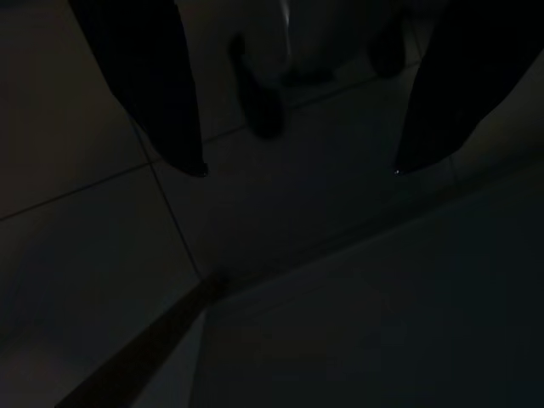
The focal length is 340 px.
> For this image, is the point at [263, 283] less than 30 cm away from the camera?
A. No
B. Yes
A
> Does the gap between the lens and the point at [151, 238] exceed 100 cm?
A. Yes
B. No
B
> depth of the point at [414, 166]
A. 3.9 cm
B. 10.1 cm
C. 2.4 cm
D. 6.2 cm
B
